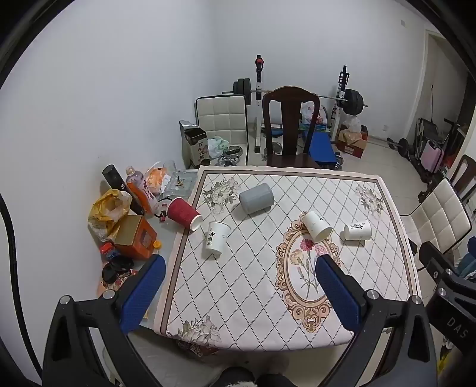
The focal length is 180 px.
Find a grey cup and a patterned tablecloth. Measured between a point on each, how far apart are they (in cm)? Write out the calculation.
Grey cup: pixel (256, 197), depth ≈ 59.9 cm
Patterned tablecloth: pixel (268, 297), depth ≈ 45.6 cm
Difference across the image ≈ 28.3 cm
Depth difference = 59.9 − 45.6 = 14.3 cm
Straight-line distance = √(difference across the image² + depth difference²) = √(28.3² + 14.3²) = 31.7 cm
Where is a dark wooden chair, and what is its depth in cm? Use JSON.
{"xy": [290, 124], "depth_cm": 119.1}
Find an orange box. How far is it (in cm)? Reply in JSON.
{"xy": [135, 236], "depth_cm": 48.2}
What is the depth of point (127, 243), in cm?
46.4
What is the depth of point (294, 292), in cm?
45.9
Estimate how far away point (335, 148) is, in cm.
204.0
